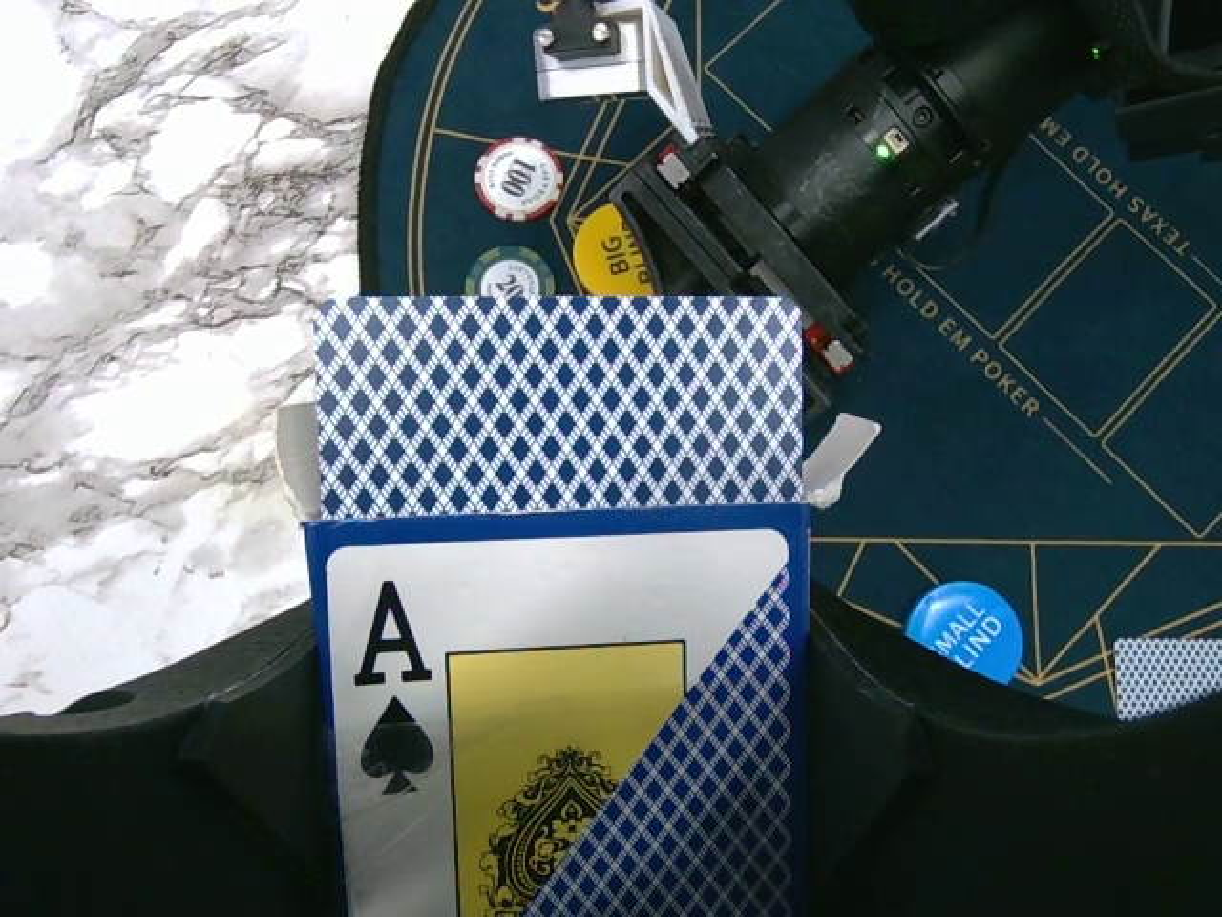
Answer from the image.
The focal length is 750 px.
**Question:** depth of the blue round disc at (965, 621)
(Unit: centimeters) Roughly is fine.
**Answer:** Somewhere near 32 centimeters.

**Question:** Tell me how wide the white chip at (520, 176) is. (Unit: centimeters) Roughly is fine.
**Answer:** About 4 centimeters.

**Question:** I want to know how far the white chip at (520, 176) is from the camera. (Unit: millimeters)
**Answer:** 342 millimeters, roughly.

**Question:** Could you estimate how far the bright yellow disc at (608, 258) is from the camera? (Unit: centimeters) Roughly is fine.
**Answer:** I'd estimate 34 centimeters.

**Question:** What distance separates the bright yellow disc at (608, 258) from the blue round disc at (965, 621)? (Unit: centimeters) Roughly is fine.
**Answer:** They're about 22 centimeters apart.

